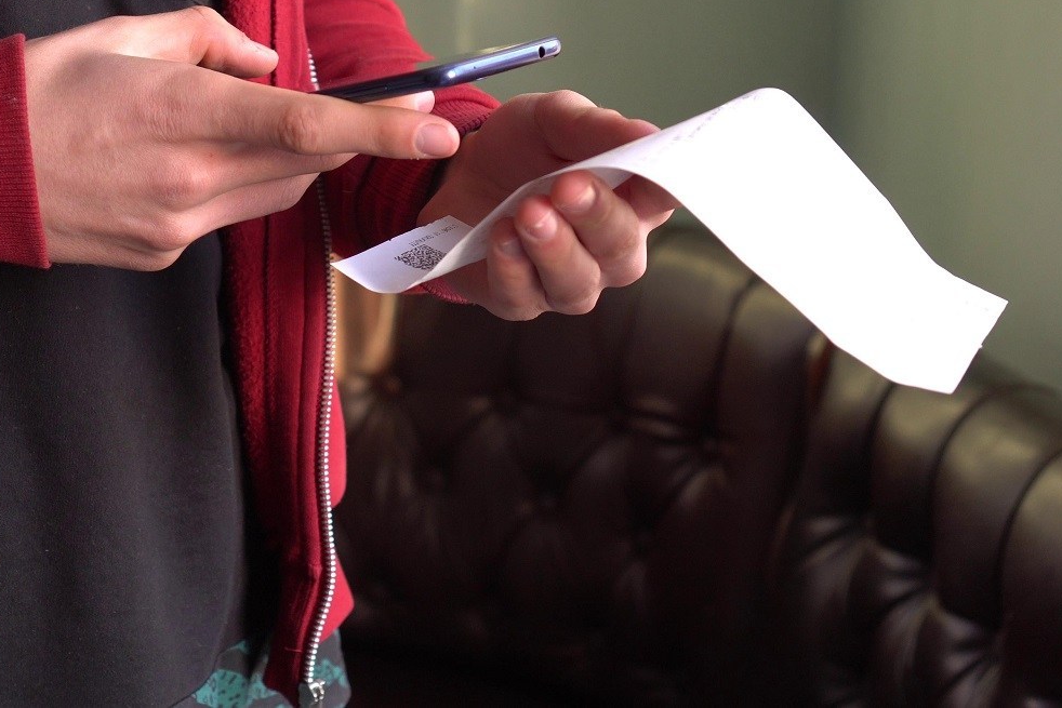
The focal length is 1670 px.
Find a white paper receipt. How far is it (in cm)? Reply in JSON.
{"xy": [768, 230], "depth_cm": 66.1}
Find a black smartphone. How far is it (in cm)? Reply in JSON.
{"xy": [447, 72], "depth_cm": 68.1}
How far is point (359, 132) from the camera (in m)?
0.64
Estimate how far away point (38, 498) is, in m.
0.78
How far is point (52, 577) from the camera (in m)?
0.78
